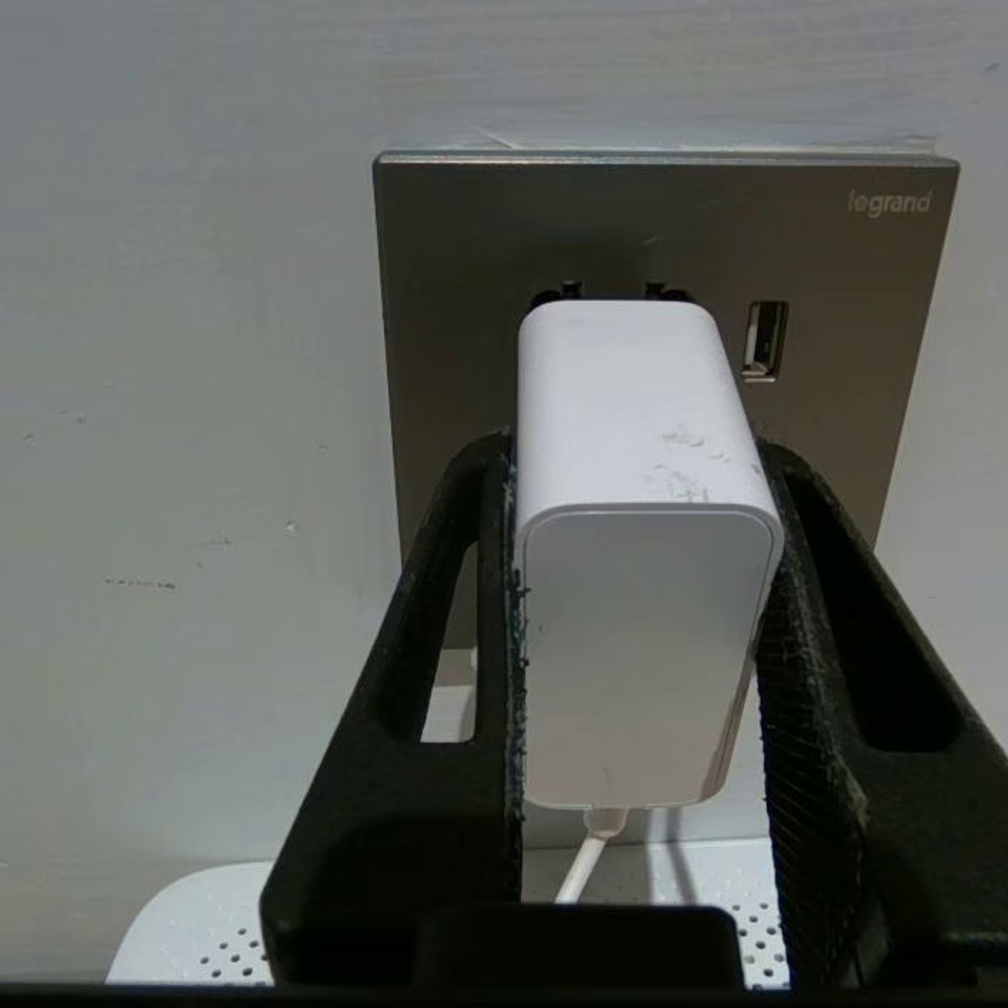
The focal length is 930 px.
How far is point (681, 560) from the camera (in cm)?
11.2
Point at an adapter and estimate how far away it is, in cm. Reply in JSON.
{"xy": [641, 553], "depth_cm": 11.1}
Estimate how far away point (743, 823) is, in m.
0.22
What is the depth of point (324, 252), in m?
0.15
